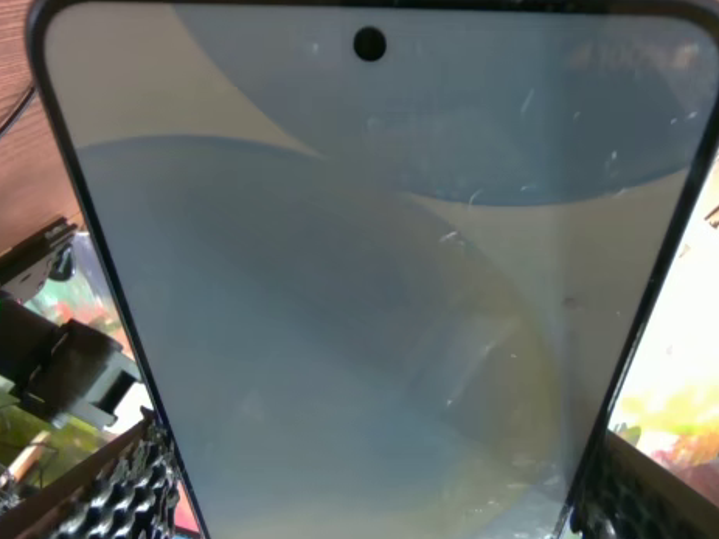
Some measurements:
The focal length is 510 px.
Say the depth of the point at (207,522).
Around 0.104 m.
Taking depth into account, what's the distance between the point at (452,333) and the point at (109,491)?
Somewhere around 0.053 m.
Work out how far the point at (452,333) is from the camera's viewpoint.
I'd estimate 0.073 m.
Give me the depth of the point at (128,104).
Estimated at 0.061 m.
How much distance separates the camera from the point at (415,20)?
The camera is 0.052 m from the point at (415,20).
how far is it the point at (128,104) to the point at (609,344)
Somewhere around 0.070 m.
